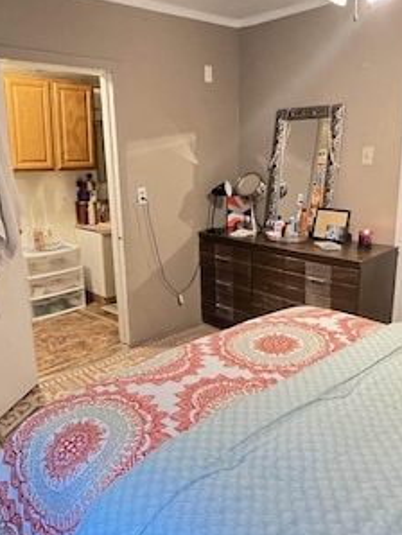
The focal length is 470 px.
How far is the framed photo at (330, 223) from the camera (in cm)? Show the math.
Edges: (311, 226), (349, 226)
Actual span ≈ 25.9 cm
Apparent span = 349 − 311 = 38 px
Depth = focal length × actual span ÷ apparent span = 470 × 25.9 ÷ 38 = 320.3 cm
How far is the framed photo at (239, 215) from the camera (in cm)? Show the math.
Edges: (240, 196), (240, 235)
Actual span ≈ 30.1 cm
Apparent span = 235 − 196 = 39 px
Depth = focal length × actual span ÷ apparent span = 470 × 30.1 ÷ 39 = 362.7 cm
